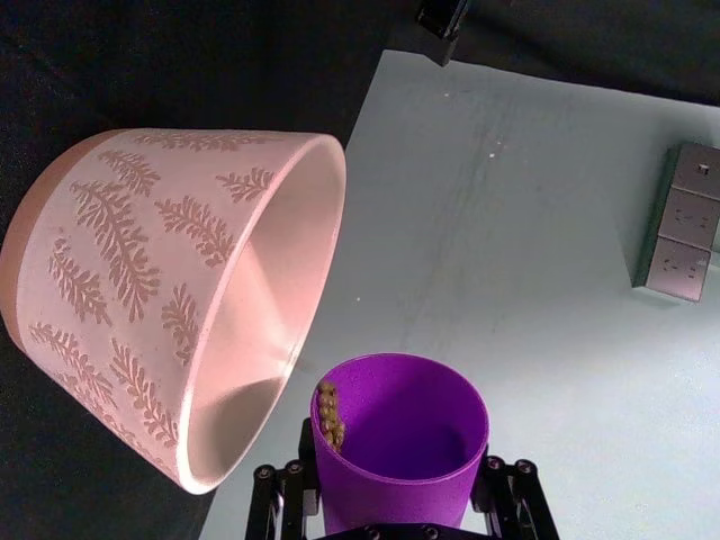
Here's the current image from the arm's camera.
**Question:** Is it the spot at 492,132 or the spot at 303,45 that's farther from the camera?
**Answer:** The spot at 492,132

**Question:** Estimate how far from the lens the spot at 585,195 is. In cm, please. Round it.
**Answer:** 77 cm

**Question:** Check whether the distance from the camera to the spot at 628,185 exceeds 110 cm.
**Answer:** No

